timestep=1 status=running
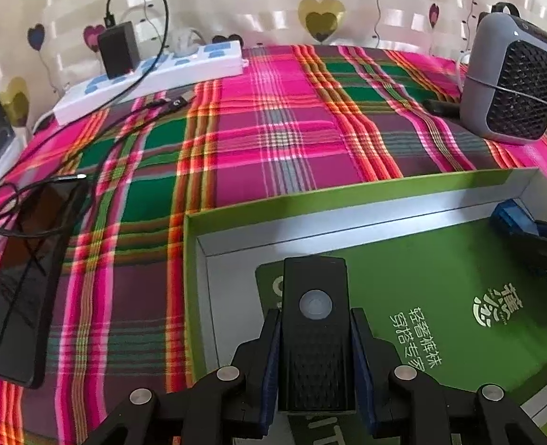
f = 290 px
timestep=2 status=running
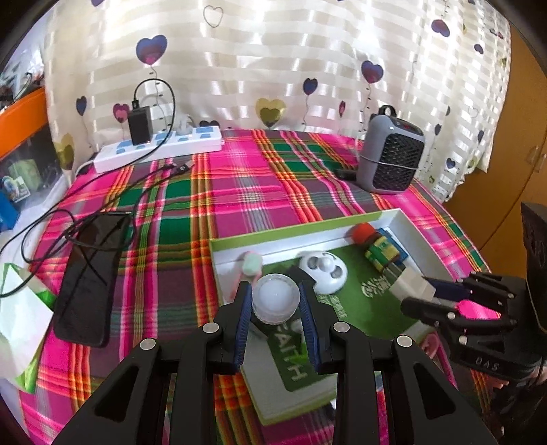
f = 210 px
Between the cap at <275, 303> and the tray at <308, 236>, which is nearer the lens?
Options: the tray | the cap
the cap
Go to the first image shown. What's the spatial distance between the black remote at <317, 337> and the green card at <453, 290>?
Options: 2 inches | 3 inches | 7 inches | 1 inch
3 inches
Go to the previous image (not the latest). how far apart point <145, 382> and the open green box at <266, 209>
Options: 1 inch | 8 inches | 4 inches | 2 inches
4 inches
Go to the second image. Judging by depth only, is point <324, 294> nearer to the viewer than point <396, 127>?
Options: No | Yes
Yes
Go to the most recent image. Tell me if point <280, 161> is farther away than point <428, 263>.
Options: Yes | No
Yes
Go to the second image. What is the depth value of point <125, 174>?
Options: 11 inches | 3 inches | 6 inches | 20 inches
11 inches
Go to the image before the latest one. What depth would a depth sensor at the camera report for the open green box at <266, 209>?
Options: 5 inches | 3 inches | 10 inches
5 inches
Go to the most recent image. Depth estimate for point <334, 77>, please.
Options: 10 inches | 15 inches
15 inches
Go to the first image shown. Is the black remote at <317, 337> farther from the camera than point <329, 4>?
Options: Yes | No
No
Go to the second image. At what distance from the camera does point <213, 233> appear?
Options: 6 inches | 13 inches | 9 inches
9 inches
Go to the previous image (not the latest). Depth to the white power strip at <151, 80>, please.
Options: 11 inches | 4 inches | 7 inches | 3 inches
11 inches
